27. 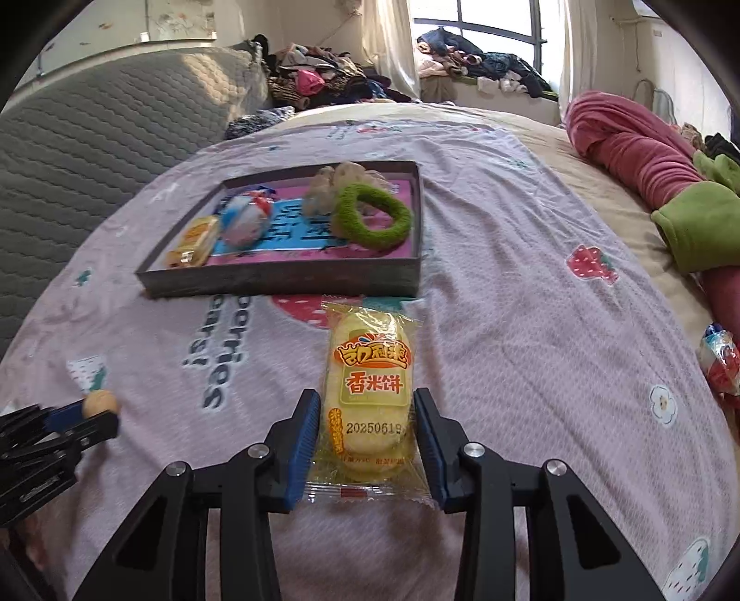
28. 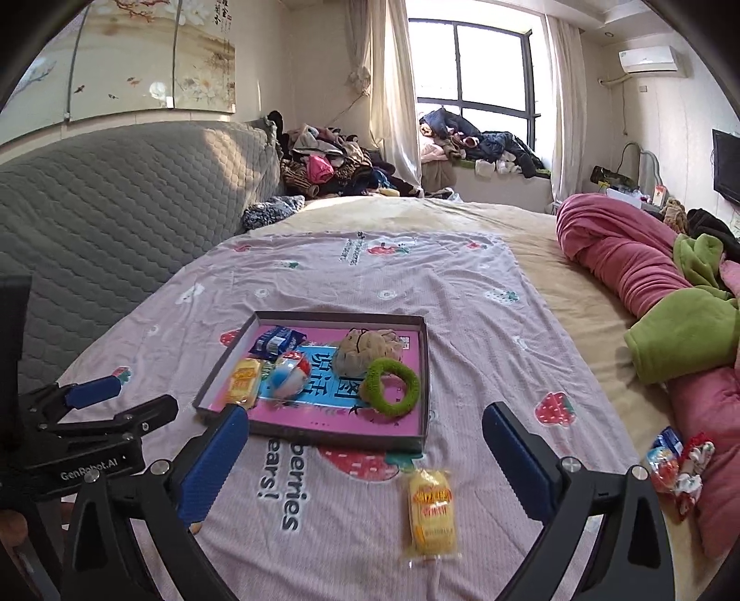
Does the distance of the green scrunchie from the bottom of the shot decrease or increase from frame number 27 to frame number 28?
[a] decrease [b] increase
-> [a]
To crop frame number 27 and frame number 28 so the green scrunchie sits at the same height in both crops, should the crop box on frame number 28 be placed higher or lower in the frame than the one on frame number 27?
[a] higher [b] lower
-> [b]
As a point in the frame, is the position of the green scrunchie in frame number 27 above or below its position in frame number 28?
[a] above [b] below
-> [a]
